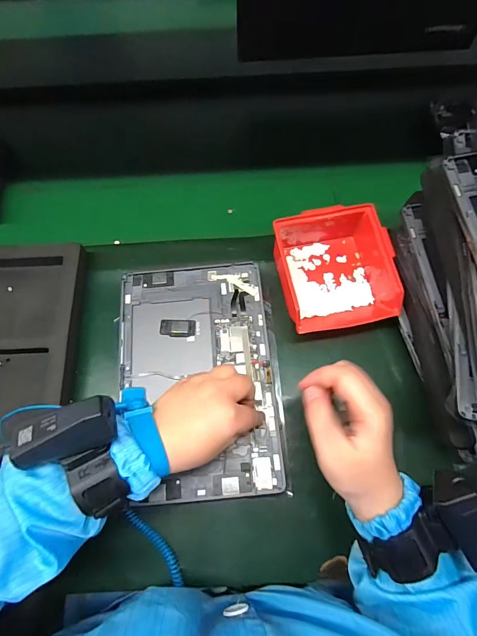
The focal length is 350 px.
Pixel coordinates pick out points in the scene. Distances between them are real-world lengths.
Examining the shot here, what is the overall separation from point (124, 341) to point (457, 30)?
0.641 metres

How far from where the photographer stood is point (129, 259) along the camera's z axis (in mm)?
467

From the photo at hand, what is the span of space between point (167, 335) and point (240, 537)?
225 mm

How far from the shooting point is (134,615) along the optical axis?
224 mm

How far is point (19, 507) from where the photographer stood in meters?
0.240

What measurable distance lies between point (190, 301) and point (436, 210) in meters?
0.272

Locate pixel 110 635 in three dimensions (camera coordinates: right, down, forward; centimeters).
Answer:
(-7.6, 18.9, 20.6)

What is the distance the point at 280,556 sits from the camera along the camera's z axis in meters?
0.352

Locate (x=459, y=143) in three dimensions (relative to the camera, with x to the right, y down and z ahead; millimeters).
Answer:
(213, -168, 335)

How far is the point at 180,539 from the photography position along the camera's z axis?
0.348 meters

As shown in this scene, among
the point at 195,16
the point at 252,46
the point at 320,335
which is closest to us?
the point at 320,335

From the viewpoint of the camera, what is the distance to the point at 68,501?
0.254 m

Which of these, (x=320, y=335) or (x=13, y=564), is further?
(x=320, y=335)

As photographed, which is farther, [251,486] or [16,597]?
[251,486]

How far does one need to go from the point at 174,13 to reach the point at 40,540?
944 mm

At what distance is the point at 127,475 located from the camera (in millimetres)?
258

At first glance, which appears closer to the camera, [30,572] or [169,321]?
[30,572]

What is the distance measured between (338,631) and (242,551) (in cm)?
13.6

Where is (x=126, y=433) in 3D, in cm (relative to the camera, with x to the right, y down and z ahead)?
(-8.9, 9.2, 27.6)

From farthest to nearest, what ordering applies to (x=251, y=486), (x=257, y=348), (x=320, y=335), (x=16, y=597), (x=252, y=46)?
(x=252, y=46), (x=320, y=335), (x=257, y=348), (x=251, y=486), (x=16, y=597)

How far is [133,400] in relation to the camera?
0.297 metres

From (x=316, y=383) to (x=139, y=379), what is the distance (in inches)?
7.90

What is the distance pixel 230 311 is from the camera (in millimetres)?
407
